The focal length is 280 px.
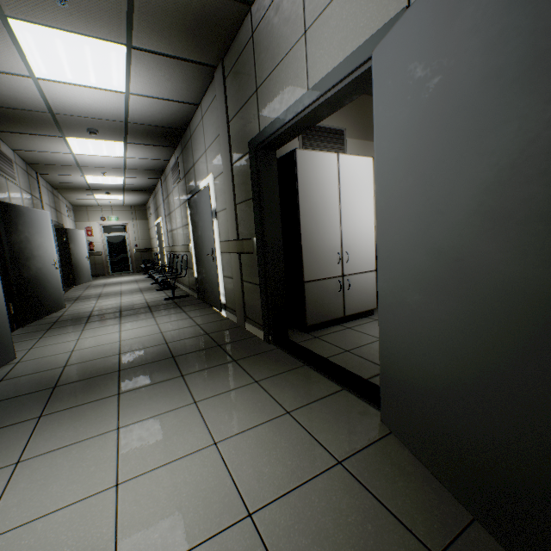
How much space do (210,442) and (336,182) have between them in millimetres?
2932

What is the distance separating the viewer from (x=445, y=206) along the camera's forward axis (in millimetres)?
1051

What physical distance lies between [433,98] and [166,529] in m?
2.02

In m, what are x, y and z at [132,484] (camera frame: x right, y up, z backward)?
(-0.71, -1.04, -1.37)

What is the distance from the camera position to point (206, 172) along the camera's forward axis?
442cm

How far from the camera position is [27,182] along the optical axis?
6254 mm

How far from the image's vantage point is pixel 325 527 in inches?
43.3

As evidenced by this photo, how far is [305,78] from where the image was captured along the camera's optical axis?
6.65ft

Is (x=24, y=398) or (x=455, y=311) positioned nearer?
(x=455, y=311)

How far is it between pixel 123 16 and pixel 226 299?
334 centimetres

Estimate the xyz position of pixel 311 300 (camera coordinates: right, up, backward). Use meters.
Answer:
(0.43, -0.29, -3.28)

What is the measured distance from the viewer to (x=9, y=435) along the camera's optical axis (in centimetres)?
182

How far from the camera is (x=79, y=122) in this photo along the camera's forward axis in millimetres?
4543

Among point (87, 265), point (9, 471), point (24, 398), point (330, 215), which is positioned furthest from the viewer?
point (87, 265)

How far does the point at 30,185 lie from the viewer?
6.42 m

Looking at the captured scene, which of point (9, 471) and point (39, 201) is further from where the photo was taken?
point (39, 201)

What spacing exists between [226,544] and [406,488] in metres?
0.80

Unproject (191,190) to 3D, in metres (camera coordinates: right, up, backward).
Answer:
(-1.60, 1.62, -5.27)

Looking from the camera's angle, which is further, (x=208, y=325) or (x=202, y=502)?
(x=208, y=325)

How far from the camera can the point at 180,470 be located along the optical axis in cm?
143

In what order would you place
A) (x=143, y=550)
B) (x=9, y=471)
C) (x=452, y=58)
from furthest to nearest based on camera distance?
(x=9, y=471)
(x=143, y=550)
(x=452, y=58)

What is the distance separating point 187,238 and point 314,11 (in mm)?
5067

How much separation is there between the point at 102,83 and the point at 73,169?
454 cm
